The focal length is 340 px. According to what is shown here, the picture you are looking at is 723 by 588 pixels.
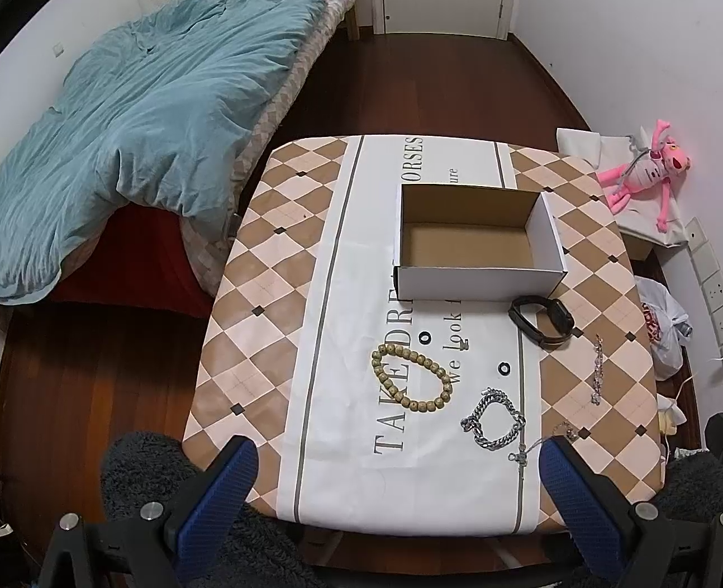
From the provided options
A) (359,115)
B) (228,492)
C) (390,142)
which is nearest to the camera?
(228,492)

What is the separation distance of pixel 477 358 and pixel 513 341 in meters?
0.048

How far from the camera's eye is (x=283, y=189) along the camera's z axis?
508 mm

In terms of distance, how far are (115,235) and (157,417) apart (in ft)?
1.764

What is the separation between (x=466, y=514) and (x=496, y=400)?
0.123 metres

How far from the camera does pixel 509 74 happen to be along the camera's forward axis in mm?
1539

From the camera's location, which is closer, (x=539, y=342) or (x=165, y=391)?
(x=539, y=342)

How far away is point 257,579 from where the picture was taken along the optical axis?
0.214 metres

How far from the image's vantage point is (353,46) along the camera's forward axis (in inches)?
72.45

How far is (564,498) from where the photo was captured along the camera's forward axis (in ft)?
0.249

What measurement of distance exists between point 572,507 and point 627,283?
16.97 inches

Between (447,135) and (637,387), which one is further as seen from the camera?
(447,135)

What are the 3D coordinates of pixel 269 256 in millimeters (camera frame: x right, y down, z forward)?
(-123, -51, 445)

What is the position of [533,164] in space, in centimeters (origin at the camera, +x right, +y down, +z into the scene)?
(27.8, -22.6, 49.2)

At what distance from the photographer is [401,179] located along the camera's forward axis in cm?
49.1

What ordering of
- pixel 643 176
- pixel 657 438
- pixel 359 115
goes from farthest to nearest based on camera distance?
1. pixel 359 115
2. pixel 643 176
3. pixel 657 438

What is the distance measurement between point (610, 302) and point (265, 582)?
1.649 ft

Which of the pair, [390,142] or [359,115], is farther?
[359,115]

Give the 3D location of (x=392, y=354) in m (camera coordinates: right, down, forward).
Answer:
(0.033, 0.064, 0.360)

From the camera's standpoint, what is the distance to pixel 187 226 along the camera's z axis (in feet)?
1.704

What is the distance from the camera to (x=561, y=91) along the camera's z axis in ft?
4.259

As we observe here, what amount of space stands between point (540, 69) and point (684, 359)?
1.727 meters

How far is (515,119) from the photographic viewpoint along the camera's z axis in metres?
1.286
